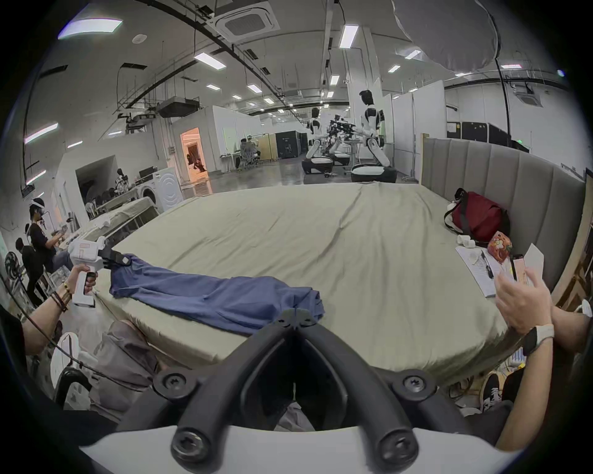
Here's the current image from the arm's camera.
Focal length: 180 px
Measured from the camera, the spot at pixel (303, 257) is 47cm away.
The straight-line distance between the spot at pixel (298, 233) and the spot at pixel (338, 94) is 865cm.
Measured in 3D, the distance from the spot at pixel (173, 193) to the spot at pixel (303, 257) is 306cm.
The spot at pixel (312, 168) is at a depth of 375cm.
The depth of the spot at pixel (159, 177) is 215cm.
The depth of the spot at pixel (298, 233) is 58cm.
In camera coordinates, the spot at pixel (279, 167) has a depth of 558cm.
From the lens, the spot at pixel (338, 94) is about 605cm away.
